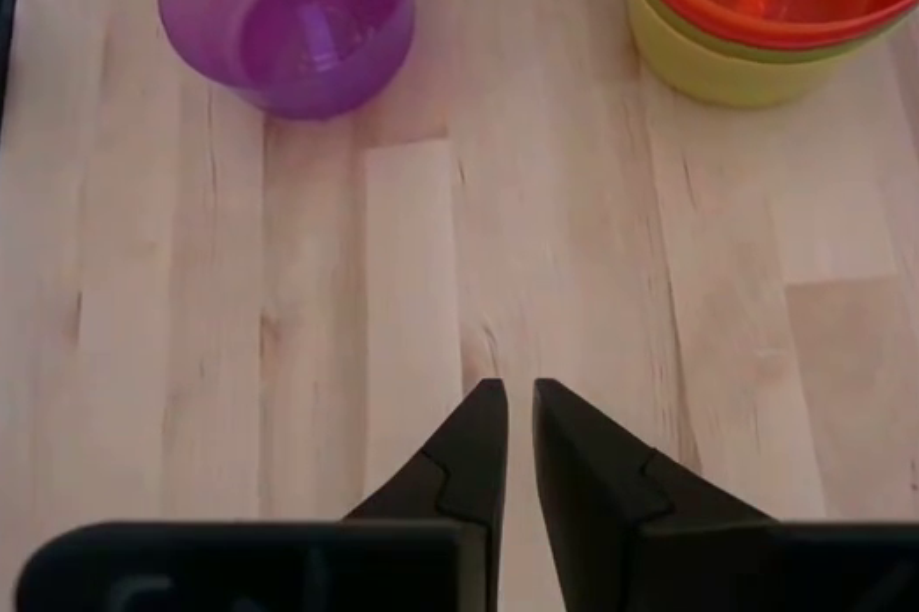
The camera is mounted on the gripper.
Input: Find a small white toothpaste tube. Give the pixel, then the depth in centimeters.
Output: I don't see the small white toothpaste tube anywhere in the frame.
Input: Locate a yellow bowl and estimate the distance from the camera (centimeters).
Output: (723, 69), 23 cm
